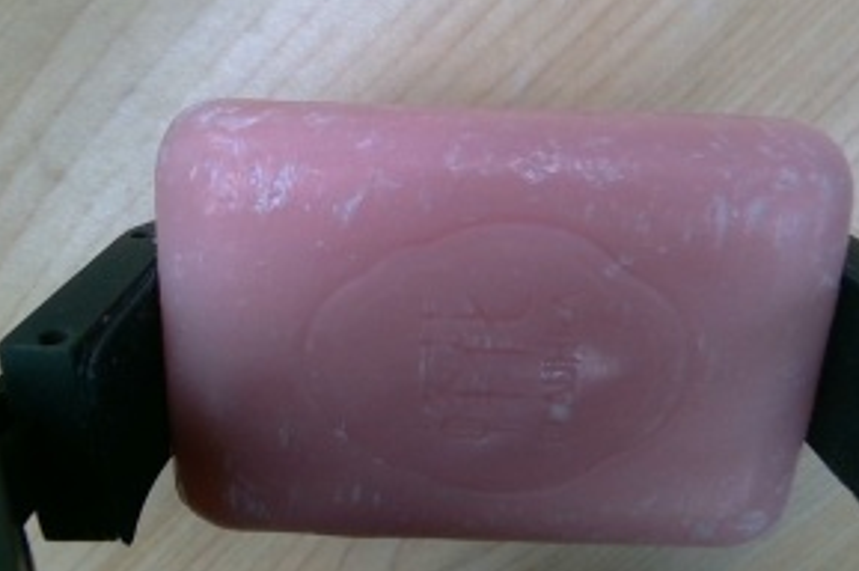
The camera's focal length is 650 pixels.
please estimate depth for the pink soap bar @ column 497, row 304
(Unit: inches) Format: JSON
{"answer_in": 2.8}
real length of the pink soap bar @ column 497, row 304 in inches? Format: JSON
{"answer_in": 3.0}
With the gripper opened to 3 inches, will the pink soap bar @ column 497, row 304 fit between the fingers? Format: JSON
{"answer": true}
